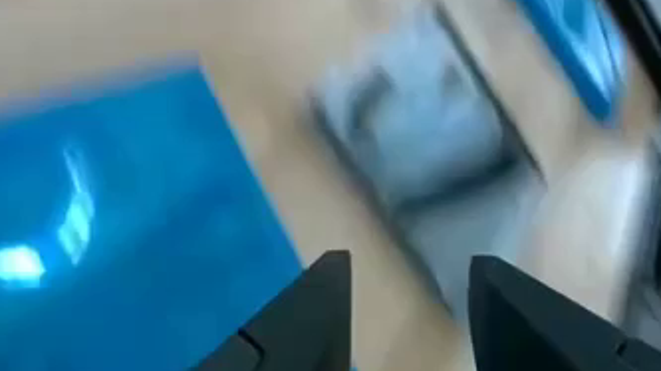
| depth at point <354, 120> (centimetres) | 29 |
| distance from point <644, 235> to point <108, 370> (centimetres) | 48 |
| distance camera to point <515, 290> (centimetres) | 9 |
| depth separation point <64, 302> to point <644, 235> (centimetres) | 36 |
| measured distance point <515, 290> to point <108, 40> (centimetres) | 17 |
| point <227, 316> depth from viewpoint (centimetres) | 19 |
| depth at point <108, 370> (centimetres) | 16 |
